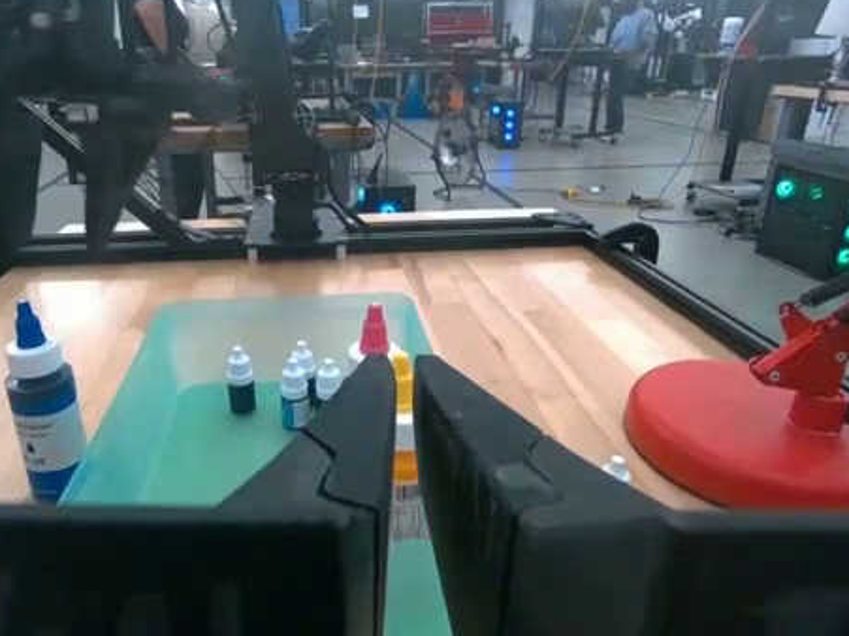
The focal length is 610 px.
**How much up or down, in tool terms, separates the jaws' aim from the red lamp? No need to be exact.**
down 15 cm

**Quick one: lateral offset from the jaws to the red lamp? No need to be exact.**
right 23 cm

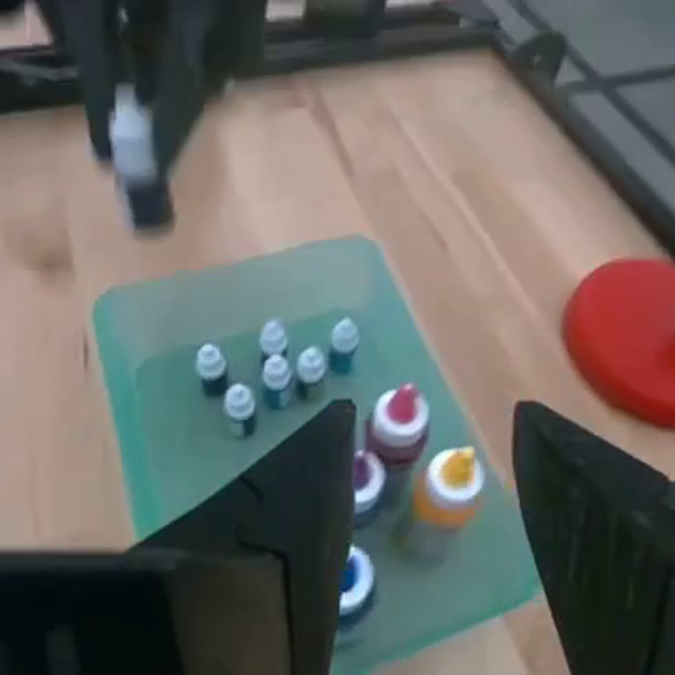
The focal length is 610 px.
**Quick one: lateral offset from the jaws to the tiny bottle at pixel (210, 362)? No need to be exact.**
left 12 cm

